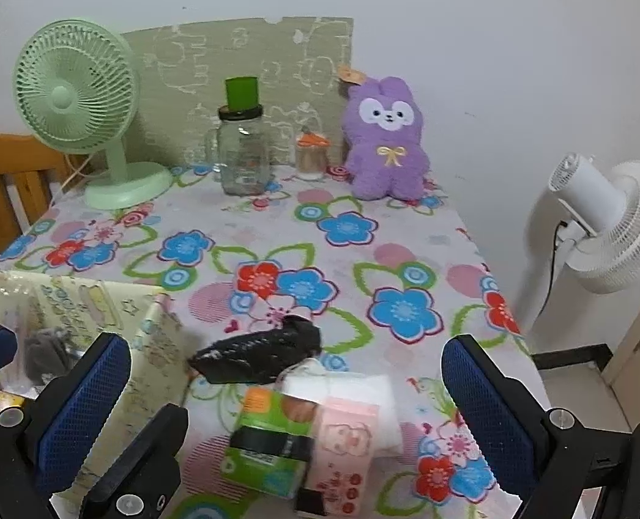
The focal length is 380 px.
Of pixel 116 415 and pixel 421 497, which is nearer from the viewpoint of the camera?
pixel 116 415

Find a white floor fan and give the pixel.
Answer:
(612, 220)

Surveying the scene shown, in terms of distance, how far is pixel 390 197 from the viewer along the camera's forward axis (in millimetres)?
607

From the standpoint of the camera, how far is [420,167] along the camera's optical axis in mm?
588

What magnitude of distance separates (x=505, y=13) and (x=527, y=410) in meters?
0.747

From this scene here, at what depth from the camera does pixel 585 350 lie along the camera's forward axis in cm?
112.7

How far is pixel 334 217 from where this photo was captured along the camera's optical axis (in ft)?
1.805

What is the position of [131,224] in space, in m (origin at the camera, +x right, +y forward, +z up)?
(-0.288, 0.526, 0.051)

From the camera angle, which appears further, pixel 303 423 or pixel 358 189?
pixel 358 189

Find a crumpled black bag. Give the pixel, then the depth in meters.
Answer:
[258,351], 0.296 meters

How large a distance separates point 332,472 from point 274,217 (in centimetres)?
38.6

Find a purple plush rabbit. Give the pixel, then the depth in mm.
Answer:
(385,141), 571 mm

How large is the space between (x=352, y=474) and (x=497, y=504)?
0.387ft

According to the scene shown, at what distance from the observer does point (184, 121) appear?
66.9 centimetres

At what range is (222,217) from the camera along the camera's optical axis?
545 mm

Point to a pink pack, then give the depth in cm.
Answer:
[342, 452], 24.3 cm

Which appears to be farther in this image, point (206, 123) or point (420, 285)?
point (206, 123)

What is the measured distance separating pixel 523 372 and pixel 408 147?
39.3 centimetres

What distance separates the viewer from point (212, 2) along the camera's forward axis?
53.7 centimetres

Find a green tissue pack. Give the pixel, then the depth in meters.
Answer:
(270,447), 0.232 meters

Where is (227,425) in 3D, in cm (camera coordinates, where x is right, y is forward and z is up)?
(-7.1, 27.8, -13.5)

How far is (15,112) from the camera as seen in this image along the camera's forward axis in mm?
612
